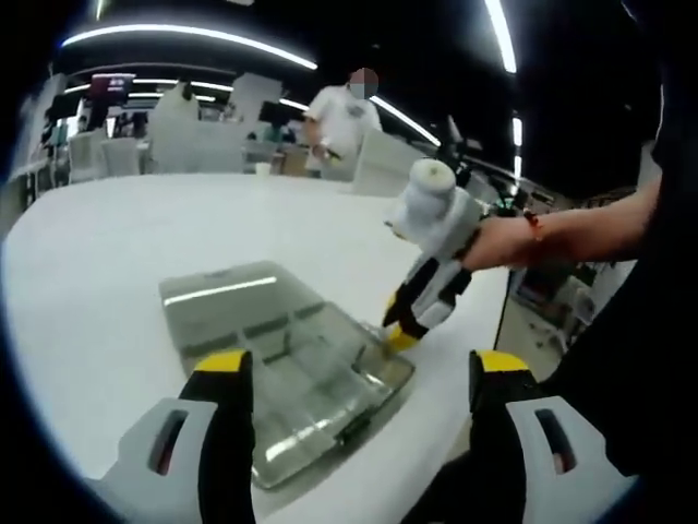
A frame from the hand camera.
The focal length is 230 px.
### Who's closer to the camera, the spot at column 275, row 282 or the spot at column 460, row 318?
the spot at column 275, row 282

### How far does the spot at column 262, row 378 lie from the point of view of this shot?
17.7 centimeters

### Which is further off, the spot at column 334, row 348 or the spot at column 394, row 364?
the spot at column 334, row 348

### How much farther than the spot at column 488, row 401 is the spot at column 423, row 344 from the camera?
21.9 centimeters

